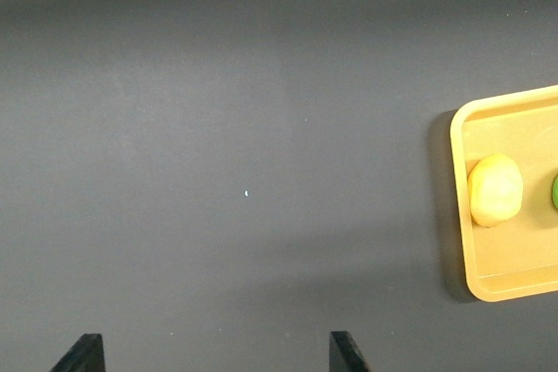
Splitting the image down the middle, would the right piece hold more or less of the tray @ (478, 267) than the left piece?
more

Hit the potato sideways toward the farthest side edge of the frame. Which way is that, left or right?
left

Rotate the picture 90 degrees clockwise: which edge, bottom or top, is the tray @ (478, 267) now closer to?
bottom

